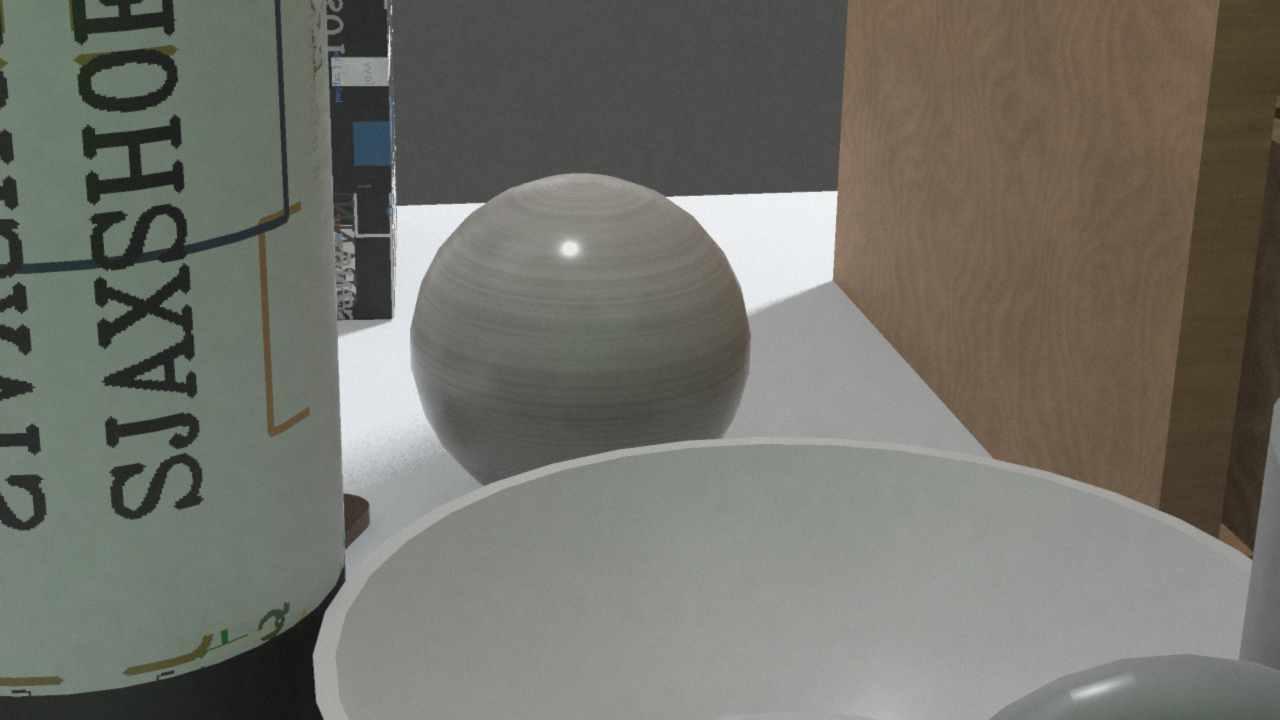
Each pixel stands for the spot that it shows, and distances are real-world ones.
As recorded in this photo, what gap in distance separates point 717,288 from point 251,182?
14.6 centimetres

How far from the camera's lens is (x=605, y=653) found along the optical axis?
13.23 inches

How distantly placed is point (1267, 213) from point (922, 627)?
9.7 centimetres

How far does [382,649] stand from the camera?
30.1 cm

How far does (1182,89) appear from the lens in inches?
13.81

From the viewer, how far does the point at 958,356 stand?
0.464 m

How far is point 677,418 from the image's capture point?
0.387 metres

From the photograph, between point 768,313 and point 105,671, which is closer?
point 105,671

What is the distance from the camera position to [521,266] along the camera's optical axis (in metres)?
0.382

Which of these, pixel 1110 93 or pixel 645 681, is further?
pixel 1110 93

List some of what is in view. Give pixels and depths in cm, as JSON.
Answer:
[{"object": "ball", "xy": [577, 328], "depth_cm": 37.8}]

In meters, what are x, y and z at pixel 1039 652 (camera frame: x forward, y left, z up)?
(0.334, -0.064, -0.047)

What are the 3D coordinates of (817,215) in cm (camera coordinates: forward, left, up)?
(60.7, -5.1, 4.2)

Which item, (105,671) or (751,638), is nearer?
(105,671)

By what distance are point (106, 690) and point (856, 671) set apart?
126 millimetres

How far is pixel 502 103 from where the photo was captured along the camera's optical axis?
3536 millimetres

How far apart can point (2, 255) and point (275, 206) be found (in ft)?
0.116

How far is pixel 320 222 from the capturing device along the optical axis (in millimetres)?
280
